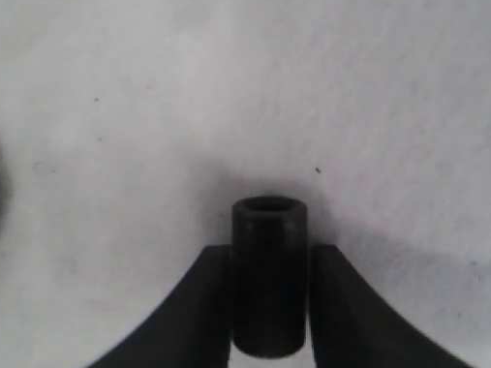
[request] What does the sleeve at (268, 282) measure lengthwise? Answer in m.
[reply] My estimate is 0.036 metres.
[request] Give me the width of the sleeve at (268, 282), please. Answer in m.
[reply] Around 0.016 metres across.
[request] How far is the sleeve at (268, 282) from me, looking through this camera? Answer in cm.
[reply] It's 10.3 centimetres away.
